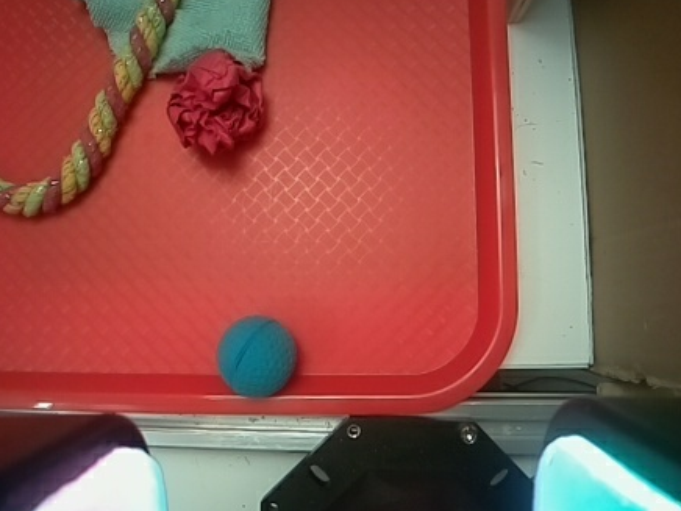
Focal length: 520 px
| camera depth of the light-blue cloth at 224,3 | 300 mm |
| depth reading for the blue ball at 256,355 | 262 mm |
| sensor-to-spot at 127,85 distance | 293 mm |
